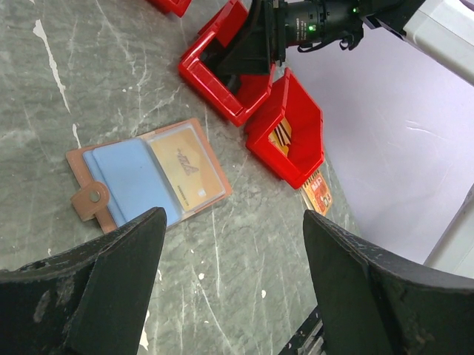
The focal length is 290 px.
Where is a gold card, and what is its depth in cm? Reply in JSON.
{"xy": [189, 171], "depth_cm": 31.9}
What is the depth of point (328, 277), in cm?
10.9
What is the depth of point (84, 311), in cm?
7.3
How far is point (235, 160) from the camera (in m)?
0.44
